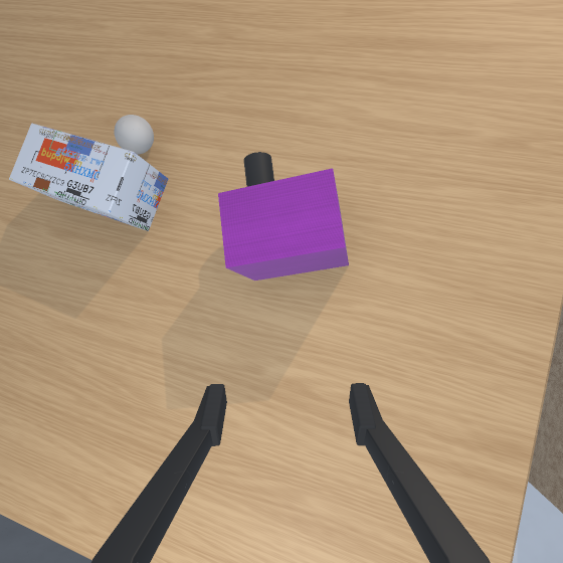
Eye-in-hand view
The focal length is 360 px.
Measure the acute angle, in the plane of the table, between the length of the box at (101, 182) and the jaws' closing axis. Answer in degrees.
Approximately 21°
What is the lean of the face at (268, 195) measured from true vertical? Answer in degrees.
Approximately 90°
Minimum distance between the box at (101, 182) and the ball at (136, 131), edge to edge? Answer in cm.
Approximately 1 cm
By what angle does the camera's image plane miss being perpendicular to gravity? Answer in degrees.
Approximately 15°
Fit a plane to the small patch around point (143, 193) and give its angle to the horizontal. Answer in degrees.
Approximately 90°
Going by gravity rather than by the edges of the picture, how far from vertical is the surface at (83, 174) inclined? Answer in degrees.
Approximately 90°
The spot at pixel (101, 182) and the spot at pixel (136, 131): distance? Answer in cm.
Approximately 6 cm
